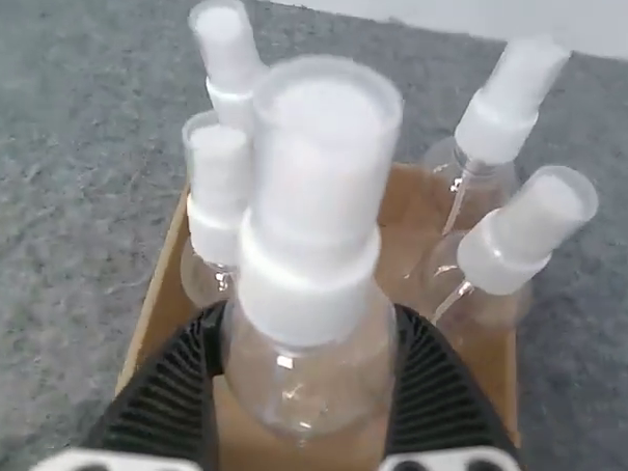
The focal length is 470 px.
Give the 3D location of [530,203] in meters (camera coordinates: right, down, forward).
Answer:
(0.062, -0.009, 0.132)

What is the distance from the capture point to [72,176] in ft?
0.961

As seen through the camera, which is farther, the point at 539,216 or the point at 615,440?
the point at 615,440

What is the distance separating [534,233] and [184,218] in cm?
15.5

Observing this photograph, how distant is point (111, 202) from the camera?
285 millimetres

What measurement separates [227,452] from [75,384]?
0.084 meters

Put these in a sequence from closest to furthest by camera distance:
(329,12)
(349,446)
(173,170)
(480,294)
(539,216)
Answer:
(539,216) < (480,294) < (349,446) < (173,170) < (329,12)

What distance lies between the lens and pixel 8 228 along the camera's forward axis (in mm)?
275

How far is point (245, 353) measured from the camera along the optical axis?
0.105 m

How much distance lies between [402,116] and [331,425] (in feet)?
0.830

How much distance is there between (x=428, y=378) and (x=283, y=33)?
323mm

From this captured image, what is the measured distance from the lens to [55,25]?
0.356 metres

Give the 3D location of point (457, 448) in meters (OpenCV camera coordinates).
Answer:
(0.025, 0.037, 0.080)

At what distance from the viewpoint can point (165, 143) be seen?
307 millimetres

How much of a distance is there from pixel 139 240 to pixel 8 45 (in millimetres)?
199

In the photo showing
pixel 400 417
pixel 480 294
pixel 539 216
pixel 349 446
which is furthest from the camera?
pixel 349 446

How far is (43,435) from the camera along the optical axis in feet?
0.739

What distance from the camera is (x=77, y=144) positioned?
0.305 metres

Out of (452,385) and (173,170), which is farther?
(173,170)

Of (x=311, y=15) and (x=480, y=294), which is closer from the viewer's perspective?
(x=480, y=294)

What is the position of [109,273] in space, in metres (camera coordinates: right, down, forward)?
(-0.113, 0.021, 0.264)

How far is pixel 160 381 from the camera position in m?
0.094

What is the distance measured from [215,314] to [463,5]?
0.315 m
